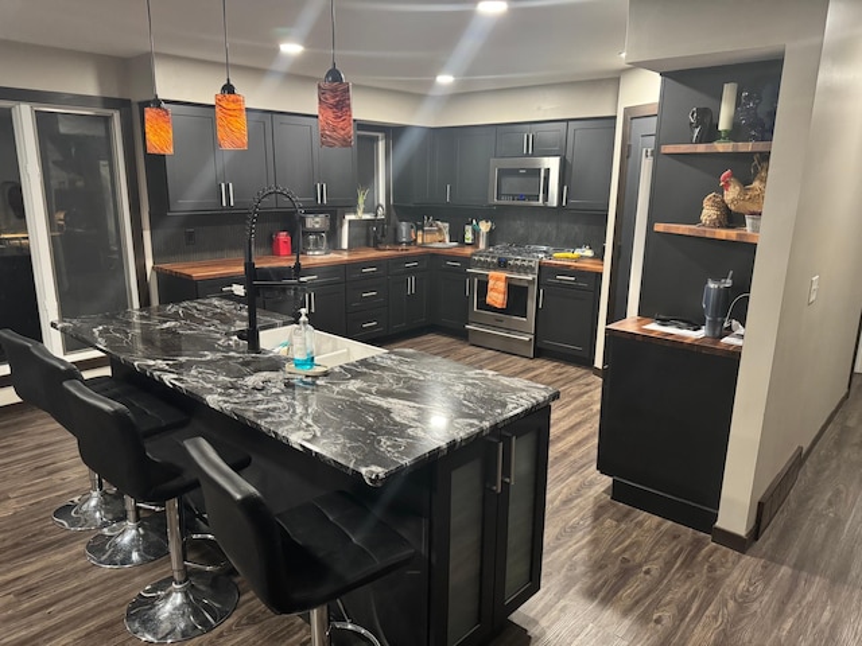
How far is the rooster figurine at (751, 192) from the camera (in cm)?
276.8
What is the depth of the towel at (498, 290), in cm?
573.4
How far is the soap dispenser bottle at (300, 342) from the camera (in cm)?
233.6
